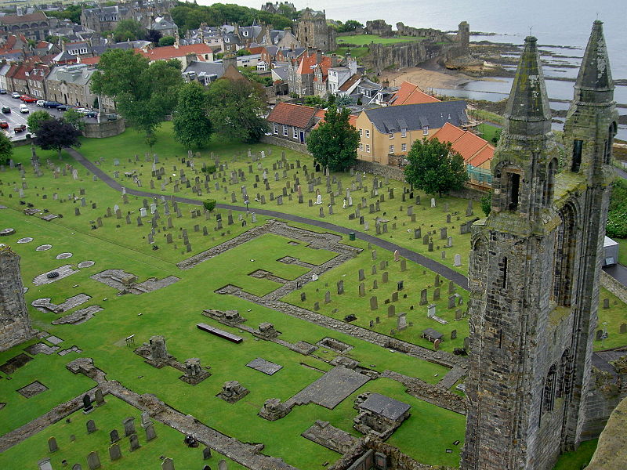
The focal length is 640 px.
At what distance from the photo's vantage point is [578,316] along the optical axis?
24688 mm

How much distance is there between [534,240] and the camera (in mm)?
19688

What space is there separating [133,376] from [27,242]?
23.7m

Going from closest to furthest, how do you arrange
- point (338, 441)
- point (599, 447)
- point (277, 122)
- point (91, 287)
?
point (599, 447)
point (338, 441)
point (91, 287)
point (277, 122)

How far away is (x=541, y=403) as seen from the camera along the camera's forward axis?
22.6m

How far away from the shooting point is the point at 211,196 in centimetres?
6222

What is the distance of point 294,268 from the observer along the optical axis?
4653 centimetres

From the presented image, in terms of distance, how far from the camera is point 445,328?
37344mm

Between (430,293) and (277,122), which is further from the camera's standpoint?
(277,122)

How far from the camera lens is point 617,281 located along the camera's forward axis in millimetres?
40344

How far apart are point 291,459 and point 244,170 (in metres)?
45.7

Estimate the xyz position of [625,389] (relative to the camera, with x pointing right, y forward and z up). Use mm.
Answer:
(12883, 26547, -6385)

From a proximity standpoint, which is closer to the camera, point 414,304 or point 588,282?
point 588,282

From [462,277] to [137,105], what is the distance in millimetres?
51671

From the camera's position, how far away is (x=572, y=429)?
84.2 feet

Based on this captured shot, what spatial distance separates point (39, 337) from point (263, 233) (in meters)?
20.0

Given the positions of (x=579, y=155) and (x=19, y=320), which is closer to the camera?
(x=579, y=155)

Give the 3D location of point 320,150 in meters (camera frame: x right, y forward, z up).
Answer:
(0.67, 64.56, 8.53)

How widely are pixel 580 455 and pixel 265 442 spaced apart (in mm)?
13161

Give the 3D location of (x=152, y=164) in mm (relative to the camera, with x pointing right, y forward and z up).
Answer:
(-18128, 72438, 7983)

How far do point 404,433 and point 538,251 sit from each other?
12.5m

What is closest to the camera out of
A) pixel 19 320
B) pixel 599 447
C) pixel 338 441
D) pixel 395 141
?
pixel 599 447

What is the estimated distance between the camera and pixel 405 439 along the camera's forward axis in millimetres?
28234
